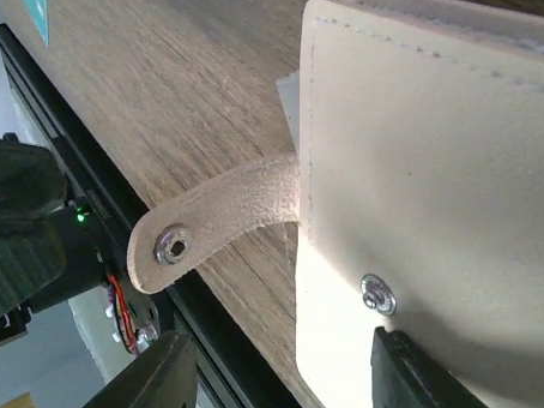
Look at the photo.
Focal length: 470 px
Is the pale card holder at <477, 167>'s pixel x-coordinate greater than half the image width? yes
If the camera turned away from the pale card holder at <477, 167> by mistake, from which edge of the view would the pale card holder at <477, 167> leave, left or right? right
